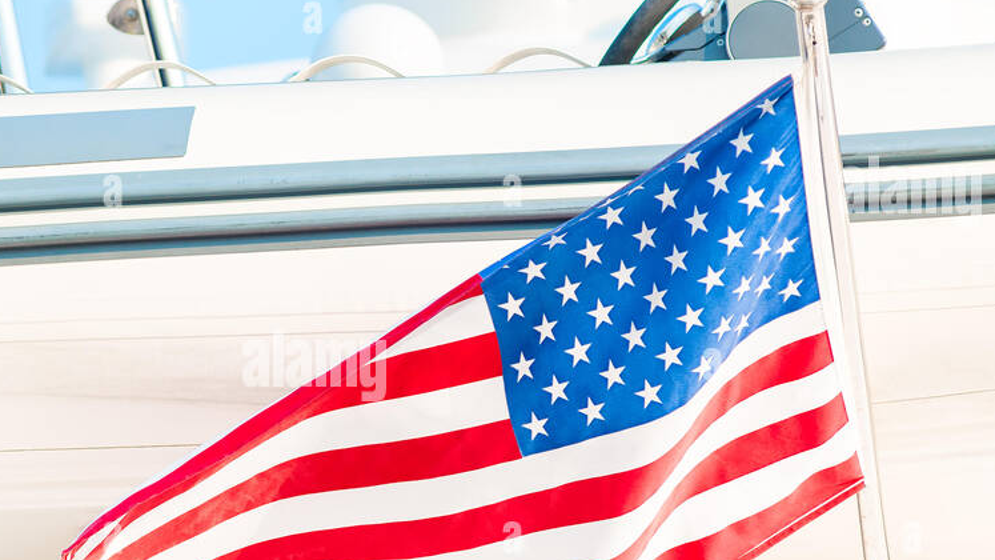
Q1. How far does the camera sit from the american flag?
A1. 3.63 m.

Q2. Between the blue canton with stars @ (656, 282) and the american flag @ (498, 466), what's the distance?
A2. 0.32 m.

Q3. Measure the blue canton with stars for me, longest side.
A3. 0.51 m.

